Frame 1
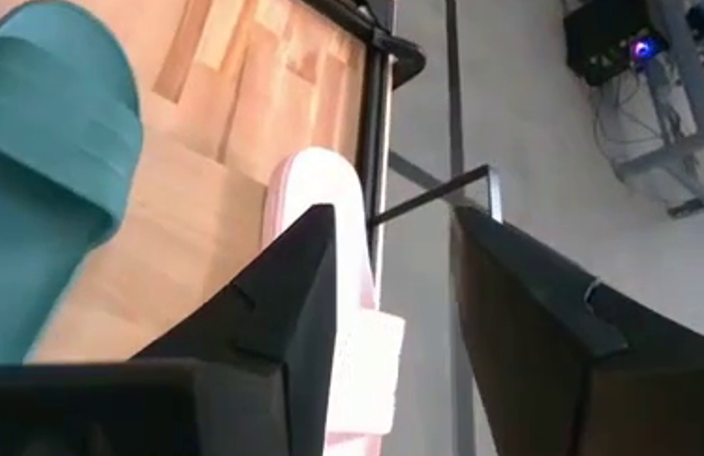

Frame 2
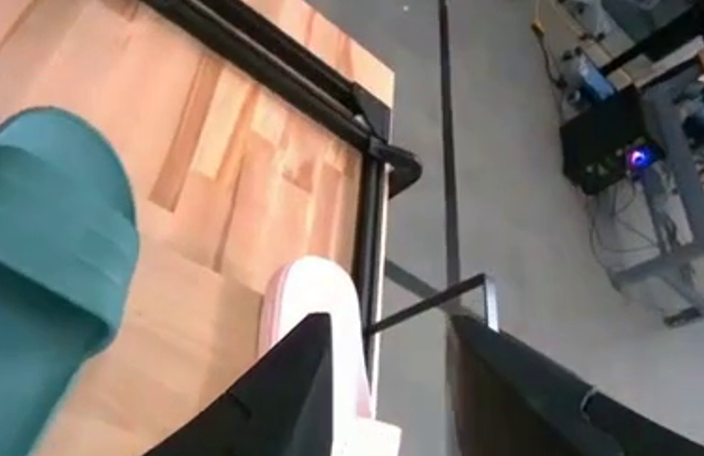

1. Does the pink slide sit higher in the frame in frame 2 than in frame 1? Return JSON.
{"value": "no"}
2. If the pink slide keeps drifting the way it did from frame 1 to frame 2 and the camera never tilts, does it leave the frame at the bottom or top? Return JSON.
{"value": "bottom"}
